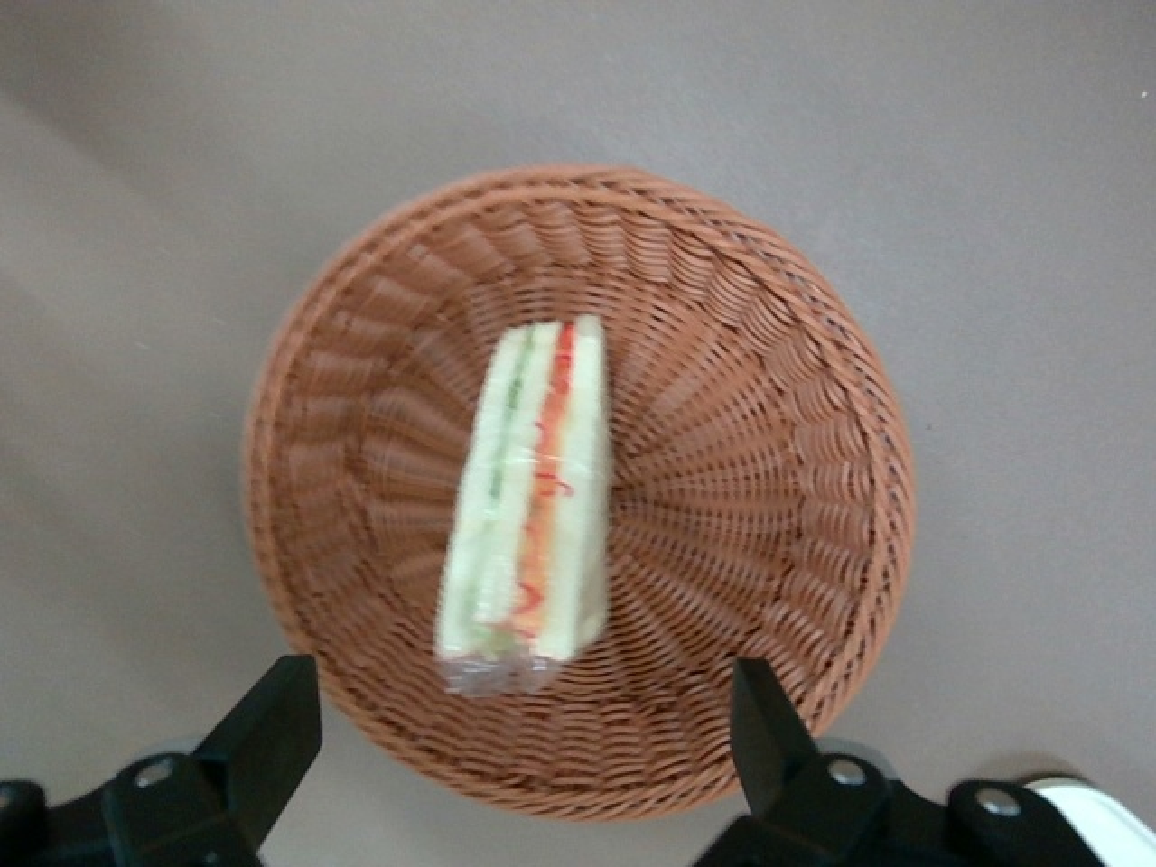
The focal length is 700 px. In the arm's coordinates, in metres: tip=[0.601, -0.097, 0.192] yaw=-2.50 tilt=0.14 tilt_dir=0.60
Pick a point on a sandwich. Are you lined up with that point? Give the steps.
Sandwich: at (533, 497)
Spot straight below the gripper: (583, 549)
Offset right in the image: about -0.018 m
Offset up in the image: about 0.017 m
Image right, in the arm's axes = (cos(yaw), sin(yaw)) = (cos(-2.50), sin(-2.50)) = (-0.801, -0.598)
Image up, in the arm's axes = (-sin(yaw), cos(yaw)) = (0.598, -0.801)
Move = offset right * image right + offset up * image up = -0.018 * (-0.801, -0.598) + 0.017 * (0.598, -0.801) = (0.025, -0.003) m
New position = tip + move = (0.601, -0.097) + (0.025, -0.003) = (0.626, -0.100) m
Length of the move = sqrt(0.025^2 + (-0.003)^2) = 0.025 m
Lined up (within 0.02 m)? 0.025 >= 0.02, so no
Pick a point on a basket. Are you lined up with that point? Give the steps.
Basket: at (759, 434)
Spot straight below the gripper: (583, 549)
Offset right in the image: about 0.071 m
Offset up in the image: about 0.030 m
Image right, in the arm's axes = (cos(yaw), sin(yaw)) = (cos(-2.50), sin(-2.50)) = (-0.801, -0.598)
Image up, in the arm's axes = (-sin(yaw), cos(yaw)) = (0.598, -0.801)
Move = offset right * image right + offset up * image up = 0.071 * (-0.801, -0.598) + 0.030 * (0.598, -0.801) = (-0.039, -0.066) m
New position = tip + move = (0.601, -0.097) + (-0.039, -0.066) = (0.562, -0.163) m
Length of the move = sqrt((-0.039)^2 + (-0.066)^2) = 0.077 m
Lined up (within 0.02 m)? 0.077 >= 0.02, so no
